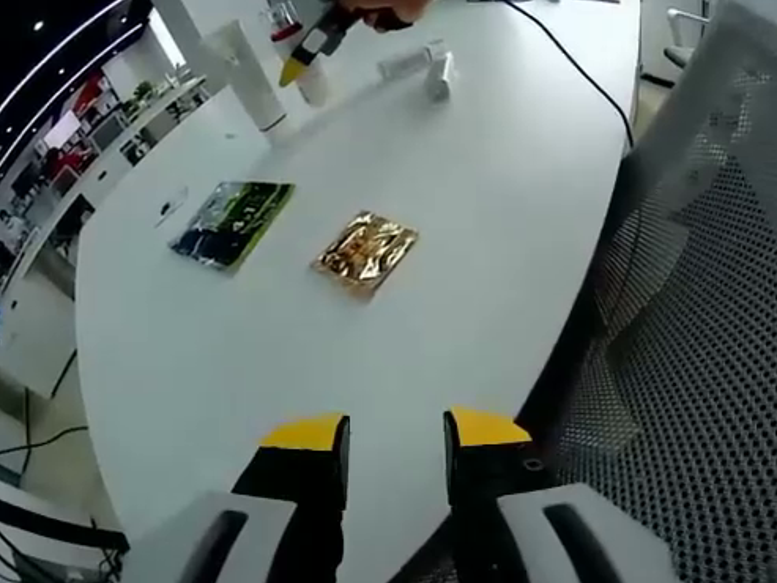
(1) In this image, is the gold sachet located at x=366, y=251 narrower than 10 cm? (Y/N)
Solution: Y
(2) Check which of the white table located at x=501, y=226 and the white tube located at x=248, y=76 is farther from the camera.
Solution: white tube
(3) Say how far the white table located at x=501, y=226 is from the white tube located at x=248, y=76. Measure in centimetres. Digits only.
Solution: 34.1
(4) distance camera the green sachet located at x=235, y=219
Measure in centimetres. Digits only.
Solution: 32.9
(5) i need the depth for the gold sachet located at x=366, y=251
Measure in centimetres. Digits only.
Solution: 24.4
